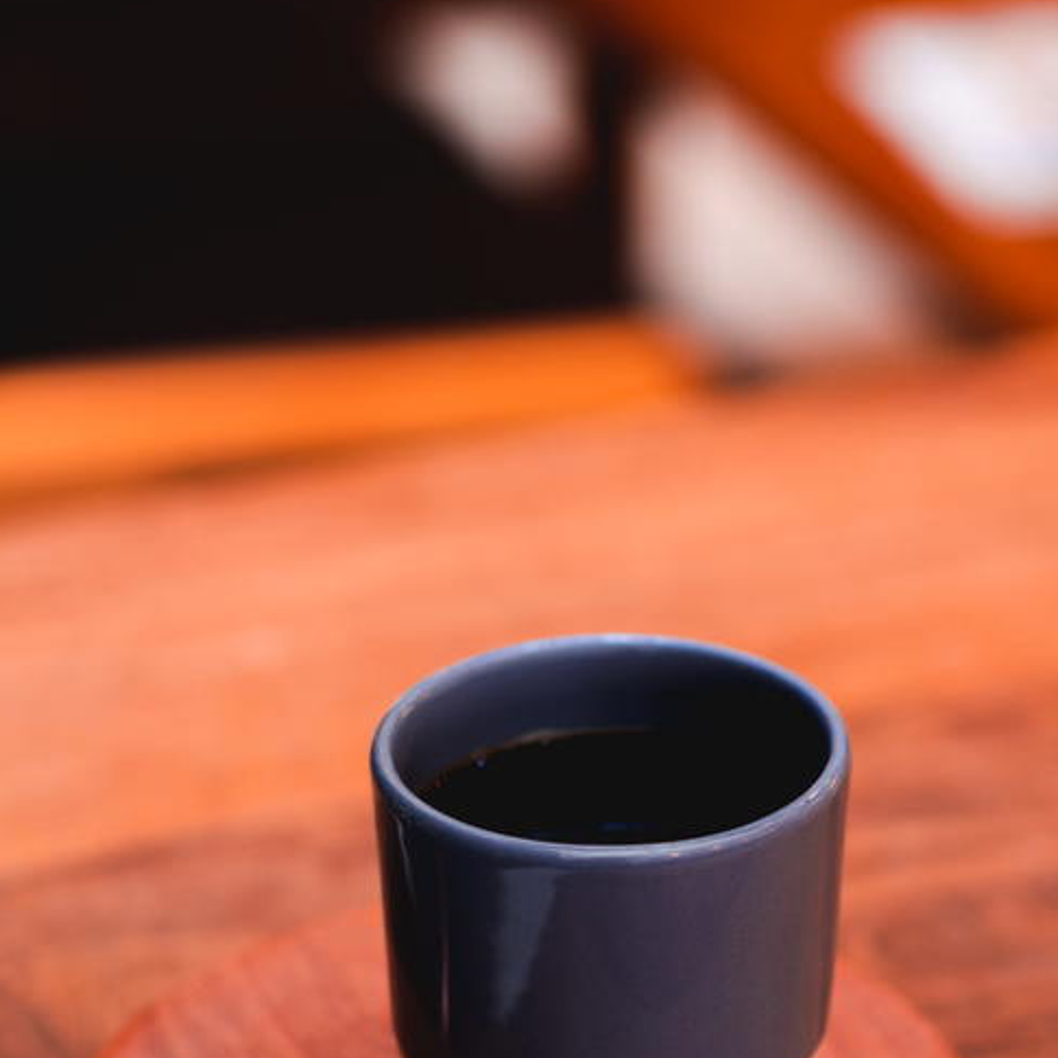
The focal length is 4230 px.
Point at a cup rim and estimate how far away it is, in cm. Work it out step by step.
Position in the image: (607, 847)
Opposite edges: (371, 758), (847, 753)
Size in the image = √((847 − 371)² + (758 − 753)²) = 476 px
True size ≈ 7.6 cm
Distance from the camera = focal length × true size / size in the image = 4230 × 7.6 / 476 = 67.5 cm
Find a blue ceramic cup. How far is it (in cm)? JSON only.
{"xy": [611, 906], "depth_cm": 66.8}
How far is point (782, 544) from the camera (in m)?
0.993
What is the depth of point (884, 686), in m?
0.921
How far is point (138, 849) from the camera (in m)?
0.857
